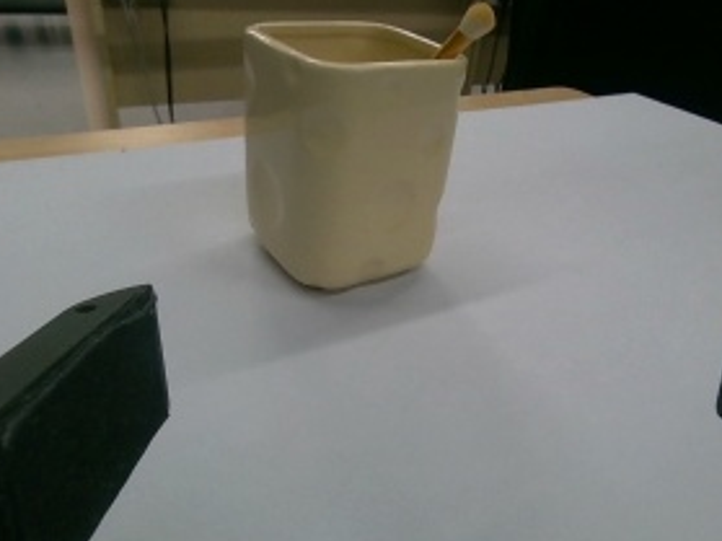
Before I do anything, I need to know how wide the cup is.
98 millimetres
Report the depth value at the stick.
243 millimetres
Find the distance between the cup at pixel (353, 148) and the stick at pixel (469, 29).
75 millimetres
